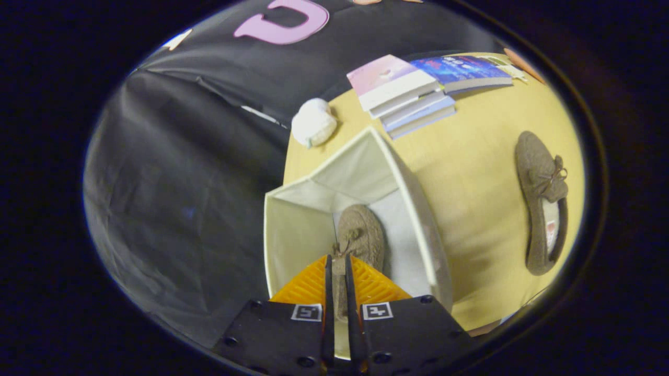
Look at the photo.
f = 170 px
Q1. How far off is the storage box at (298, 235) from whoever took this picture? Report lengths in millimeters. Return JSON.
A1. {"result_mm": 269}

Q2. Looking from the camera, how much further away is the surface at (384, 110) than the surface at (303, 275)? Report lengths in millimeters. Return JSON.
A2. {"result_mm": 168}

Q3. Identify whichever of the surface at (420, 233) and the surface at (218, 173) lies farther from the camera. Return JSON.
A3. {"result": "surface at (218, 173)"}

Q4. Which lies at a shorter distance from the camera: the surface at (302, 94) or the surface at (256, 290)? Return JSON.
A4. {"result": "surface at (256, 290)"}

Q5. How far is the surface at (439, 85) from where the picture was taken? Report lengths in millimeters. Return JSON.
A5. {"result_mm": 212}

